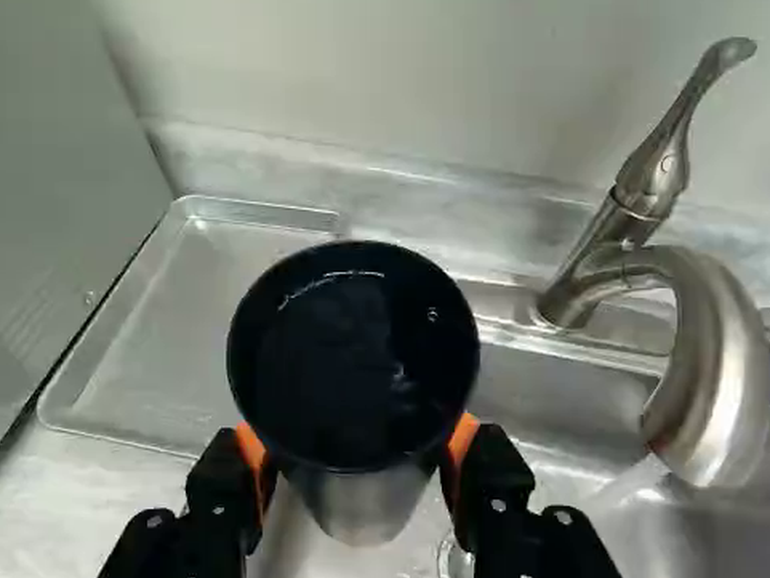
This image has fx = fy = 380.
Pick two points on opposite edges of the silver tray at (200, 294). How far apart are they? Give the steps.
Real span ≈ 31.8 cm
Edges: (121, 441), (250, 202)
Apparent span = √((250 - 121)² + (441 - 202)²) = 272 px
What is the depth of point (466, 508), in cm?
12.6
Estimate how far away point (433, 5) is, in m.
0.315
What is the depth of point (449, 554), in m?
0.498
